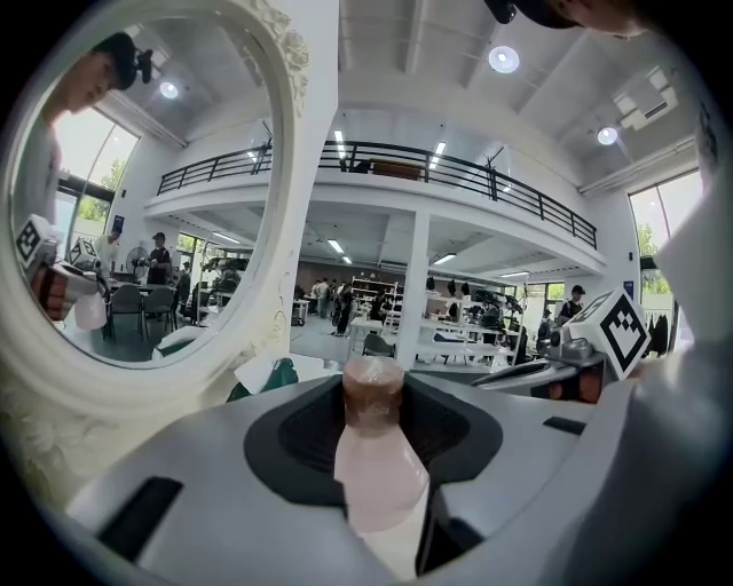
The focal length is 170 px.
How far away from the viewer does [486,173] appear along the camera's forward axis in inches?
99.87

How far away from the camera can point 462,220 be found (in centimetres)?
227.7

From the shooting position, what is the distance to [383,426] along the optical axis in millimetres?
96

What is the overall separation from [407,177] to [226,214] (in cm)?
366.2

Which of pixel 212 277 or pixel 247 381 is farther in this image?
pixel 212 277

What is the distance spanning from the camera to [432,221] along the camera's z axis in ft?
8.314

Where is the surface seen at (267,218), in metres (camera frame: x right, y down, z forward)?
(-0.244, -0.180, 0.368)

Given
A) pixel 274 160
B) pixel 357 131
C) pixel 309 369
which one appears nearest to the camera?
pixel 274 160

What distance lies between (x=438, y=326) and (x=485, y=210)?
6.483 ft

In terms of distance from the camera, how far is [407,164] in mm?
2433

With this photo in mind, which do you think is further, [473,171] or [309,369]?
[473,171]

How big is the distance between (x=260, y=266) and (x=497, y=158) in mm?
5101

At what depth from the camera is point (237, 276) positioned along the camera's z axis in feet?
8.718

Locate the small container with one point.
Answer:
(378, 457)

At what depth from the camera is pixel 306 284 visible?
5398mm

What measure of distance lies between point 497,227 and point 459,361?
2691 mm

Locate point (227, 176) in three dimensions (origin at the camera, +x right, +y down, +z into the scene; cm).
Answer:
(-285.5, -233.9, 254.9)

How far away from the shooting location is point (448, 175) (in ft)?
8.222
